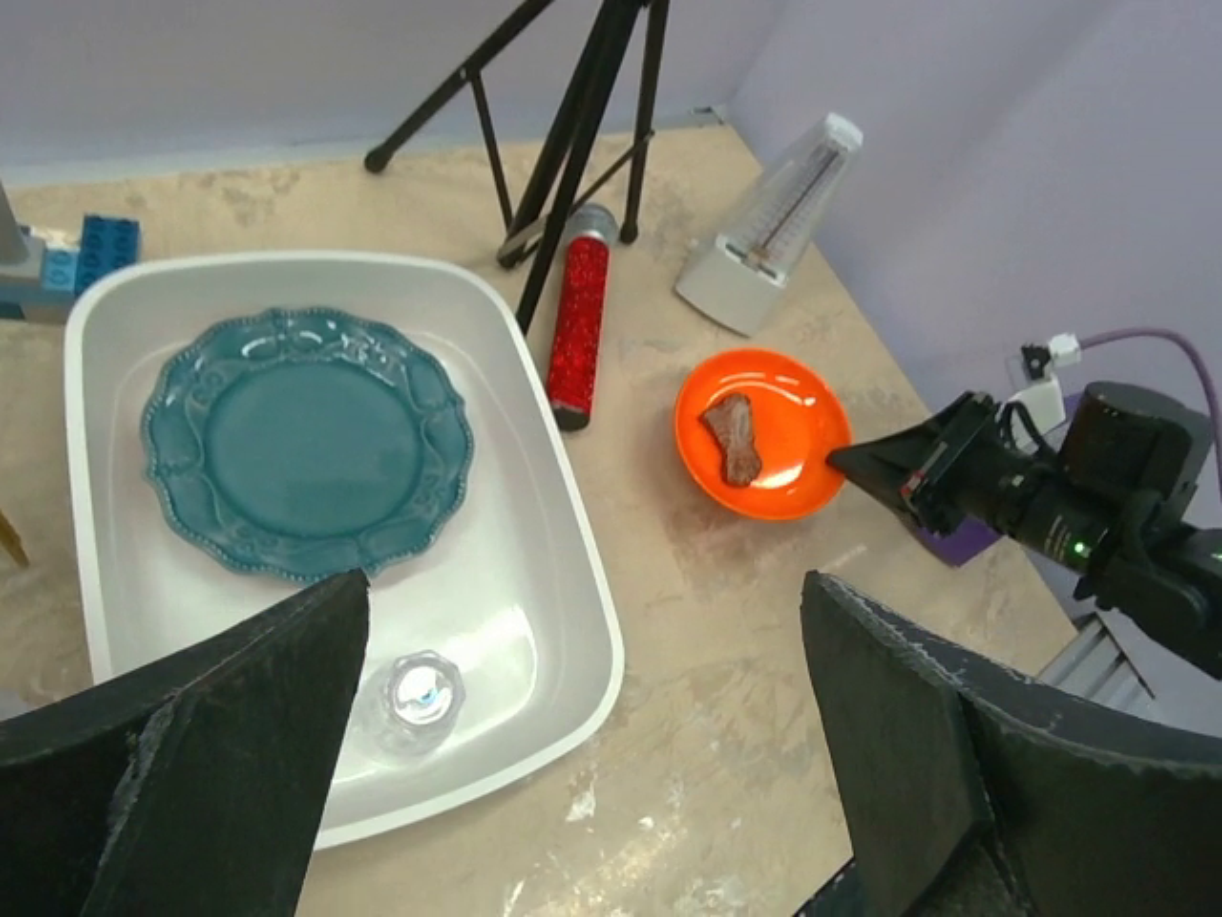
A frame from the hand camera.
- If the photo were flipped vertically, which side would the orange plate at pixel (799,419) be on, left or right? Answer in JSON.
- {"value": "right"}
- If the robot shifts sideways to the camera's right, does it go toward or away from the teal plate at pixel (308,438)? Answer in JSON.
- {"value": "away from"}
